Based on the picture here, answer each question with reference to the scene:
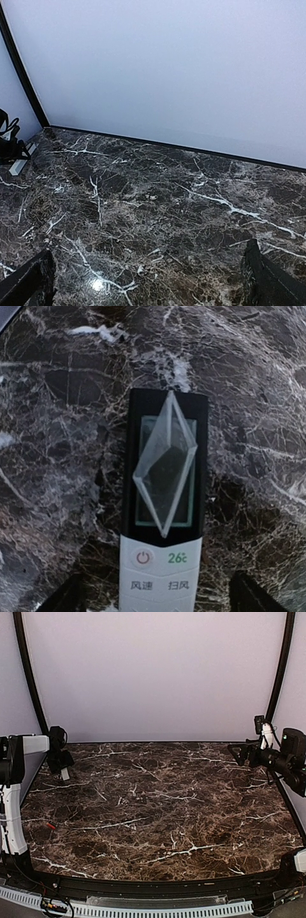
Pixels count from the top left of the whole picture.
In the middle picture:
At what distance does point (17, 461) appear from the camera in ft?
0.32

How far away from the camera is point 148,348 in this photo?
4.15 inches

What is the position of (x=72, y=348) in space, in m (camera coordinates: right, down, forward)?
(-0.040, -0.055, 0.102)

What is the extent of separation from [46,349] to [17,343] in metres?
0.02

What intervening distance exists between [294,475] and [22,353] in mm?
158

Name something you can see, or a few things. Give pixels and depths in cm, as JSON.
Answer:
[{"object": "remote control", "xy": [158, 573], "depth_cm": 7.3}]

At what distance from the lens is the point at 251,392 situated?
10.9cm

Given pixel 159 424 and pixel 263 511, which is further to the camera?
pixel 263 511

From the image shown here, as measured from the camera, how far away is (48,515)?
0.314 feet

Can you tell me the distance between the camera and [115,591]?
3.76 inches

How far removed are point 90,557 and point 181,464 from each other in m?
0.06

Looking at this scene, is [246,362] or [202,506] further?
[246,362]

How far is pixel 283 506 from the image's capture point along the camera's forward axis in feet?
0.35

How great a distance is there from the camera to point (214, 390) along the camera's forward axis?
0.11 metres

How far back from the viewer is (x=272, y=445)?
108mm

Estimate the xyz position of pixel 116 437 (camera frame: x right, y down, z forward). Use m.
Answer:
(-0.016, -0.010, 0.101)

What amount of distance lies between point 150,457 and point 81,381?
5.5 cm

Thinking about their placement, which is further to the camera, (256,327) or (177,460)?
(256,327)
